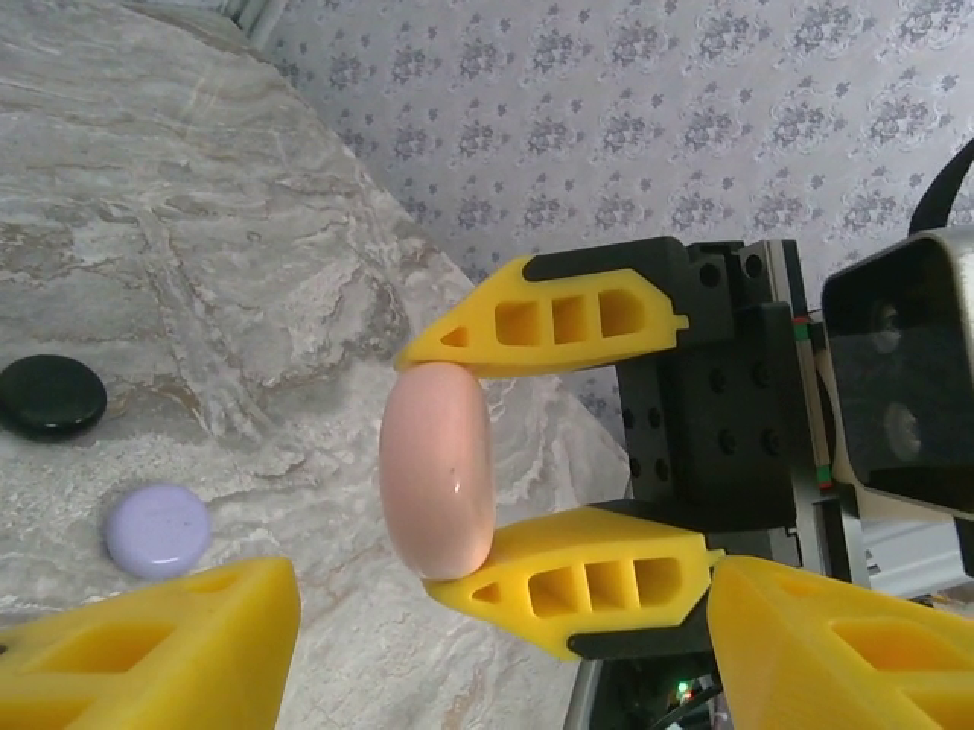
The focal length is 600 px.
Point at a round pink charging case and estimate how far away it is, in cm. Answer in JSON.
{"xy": [436, 472], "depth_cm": 11.6}
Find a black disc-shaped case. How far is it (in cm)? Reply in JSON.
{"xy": [50, 396], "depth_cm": 30.3}
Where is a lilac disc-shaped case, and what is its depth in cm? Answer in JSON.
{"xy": [157, 528], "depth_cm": 30.3}
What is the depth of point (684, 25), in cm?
59.3
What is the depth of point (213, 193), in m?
0.496
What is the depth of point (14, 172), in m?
0.382
